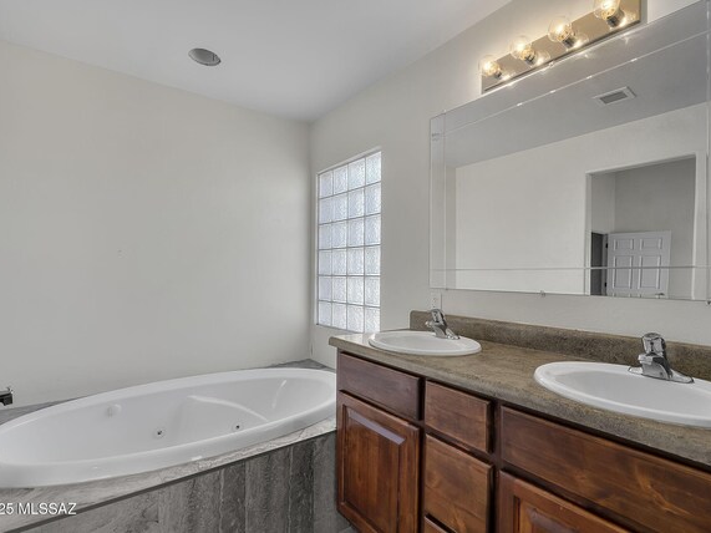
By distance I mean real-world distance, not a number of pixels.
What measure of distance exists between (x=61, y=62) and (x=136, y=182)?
2.49ft

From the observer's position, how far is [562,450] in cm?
85

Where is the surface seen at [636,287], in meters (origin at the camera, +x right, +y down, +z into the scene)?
(0.99, 0.07, 1.26)

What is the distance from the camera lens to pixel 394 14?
1.80 metres

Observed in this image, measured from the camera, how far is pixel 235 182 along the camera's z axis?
9.26ft

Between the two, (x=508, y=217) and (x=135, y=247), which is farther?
(x=135, y=247)

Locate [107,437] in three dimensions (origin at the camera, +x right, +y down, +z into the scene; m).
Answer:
(-1.31, 0.91, 2.00)

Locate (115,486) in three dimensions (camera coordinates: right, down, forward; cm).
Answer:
(-80, 73, 126)

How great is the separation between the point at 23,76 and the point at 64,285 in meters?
1.20

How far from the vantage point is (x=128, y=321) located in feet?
7.97

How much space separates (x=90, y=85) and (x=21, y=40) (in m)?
0.34

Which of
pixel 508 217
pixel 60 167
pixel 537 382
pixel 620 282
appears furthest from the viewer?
pixel 60 167

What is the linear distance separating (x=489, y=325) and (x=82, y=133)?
2.59 meters

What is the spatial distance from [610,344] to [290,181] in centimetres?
251

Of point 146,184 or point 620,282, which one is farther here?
point 146,184

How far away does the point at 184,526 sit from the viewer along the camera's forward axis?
1.31 meters

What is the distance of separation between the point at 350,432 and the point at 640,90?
5.61 ft

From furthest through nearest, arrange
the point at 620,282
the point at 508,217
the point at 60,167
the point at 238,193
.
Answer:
the point at 238,193, the point at 60,167, the point at 508,217, the point at 620,282

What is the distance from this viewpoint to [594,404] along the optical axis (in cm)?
81

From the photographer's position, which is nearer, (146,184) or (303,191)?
(146,184)

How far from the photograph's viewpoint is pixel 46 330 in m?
2.20

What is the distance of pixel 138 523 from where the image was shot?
4.05 ft

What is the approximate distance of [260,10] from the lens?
70.5 inches
